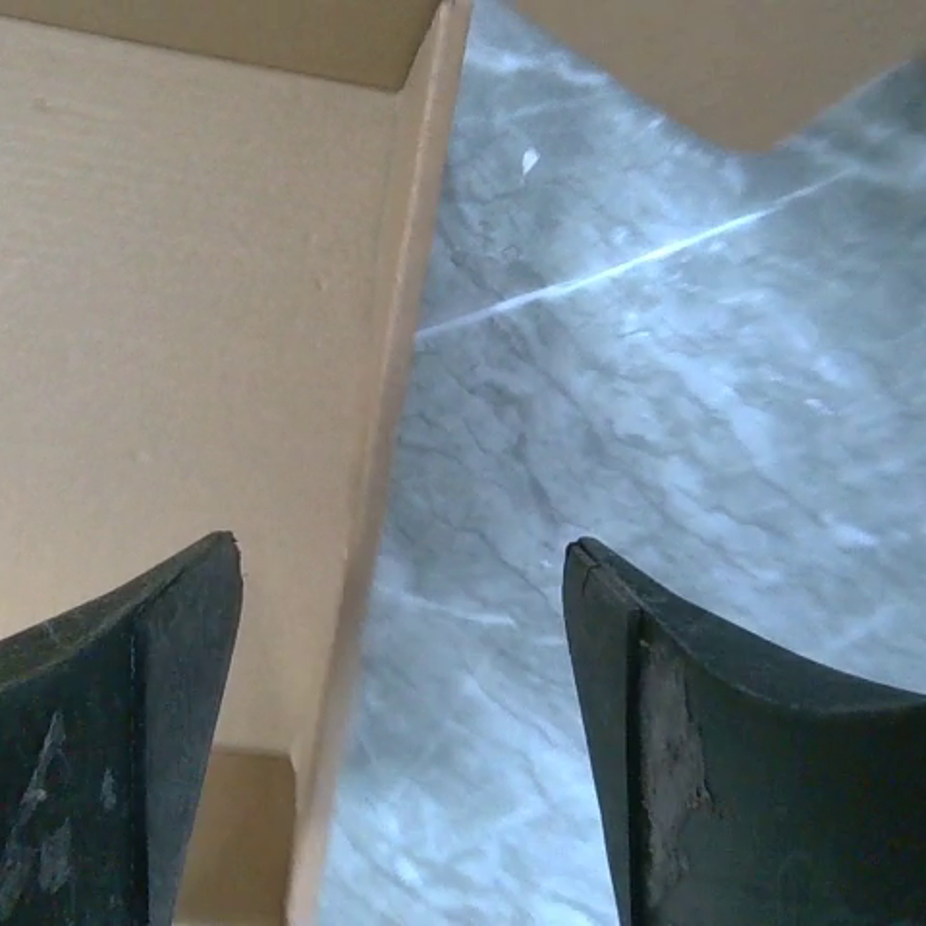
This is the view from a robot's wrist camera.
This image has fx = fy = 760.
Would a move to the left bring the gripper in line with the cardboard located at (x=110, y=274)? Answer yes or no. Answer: Yes.
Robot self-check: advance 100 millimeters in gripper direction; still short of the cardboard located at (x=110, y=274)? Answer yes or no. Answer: No.
